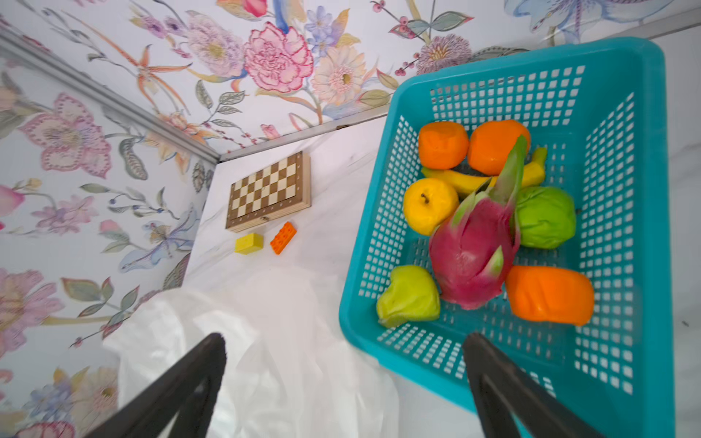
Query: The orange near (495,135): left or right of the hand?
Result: right
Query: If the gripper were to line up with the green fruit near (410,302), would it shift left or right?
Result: right
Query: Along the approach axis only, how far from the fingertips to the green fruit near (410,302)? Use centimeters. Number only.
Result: 15.8
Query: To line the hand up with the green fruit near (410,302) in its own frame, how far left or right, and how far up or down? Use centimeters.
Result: 8.7 to the right, 14.6 down
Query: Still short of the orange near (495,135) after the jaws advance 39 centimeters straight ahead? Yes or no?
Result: No.
